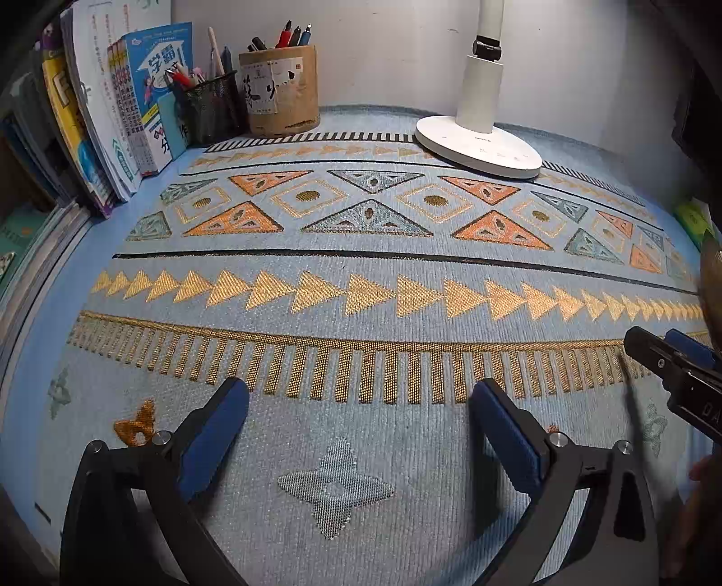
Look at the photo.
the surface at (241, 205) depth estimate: 20 cm.
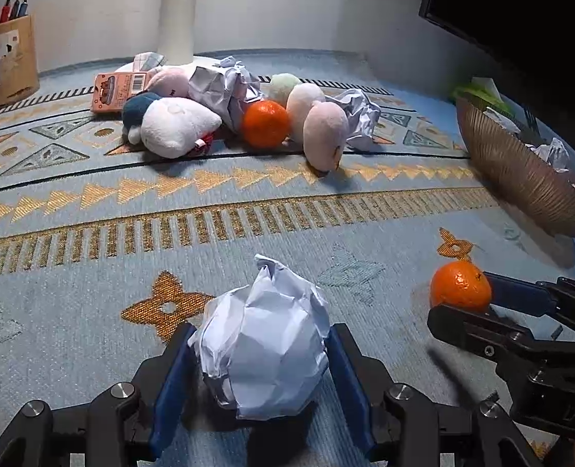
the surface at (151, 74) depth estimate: 26 cm.
